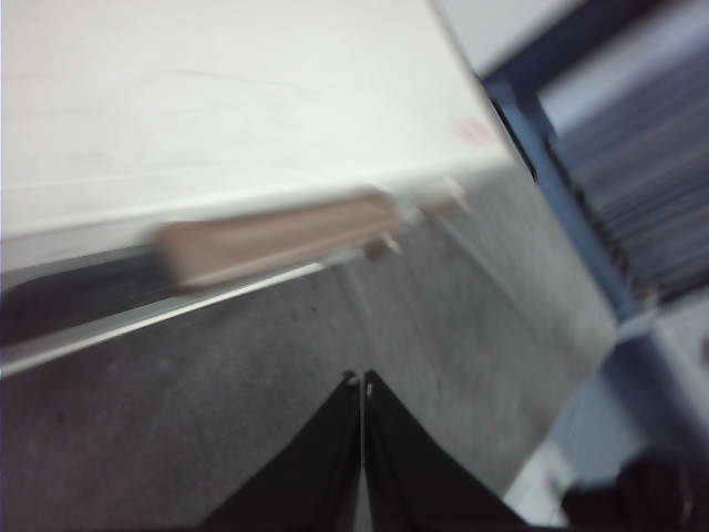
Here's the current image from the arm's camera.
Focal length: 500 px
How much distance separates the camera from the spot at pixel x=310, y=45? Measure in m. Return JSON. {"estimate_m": 0.259}
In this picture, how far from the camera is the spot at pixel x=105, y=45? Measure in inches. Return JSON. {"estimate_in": 7.0}
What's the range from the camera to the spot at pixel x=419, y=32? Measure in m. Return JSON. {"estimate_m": 0.346}
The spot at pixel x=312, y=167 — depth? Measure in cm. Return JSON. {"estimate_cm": 22.6}
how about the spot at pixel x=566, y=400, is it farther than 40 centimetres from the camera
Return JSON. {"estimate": true}
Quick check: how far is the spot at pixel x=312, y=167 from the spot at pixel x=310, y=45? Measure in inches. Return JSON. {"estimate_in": 3.0}
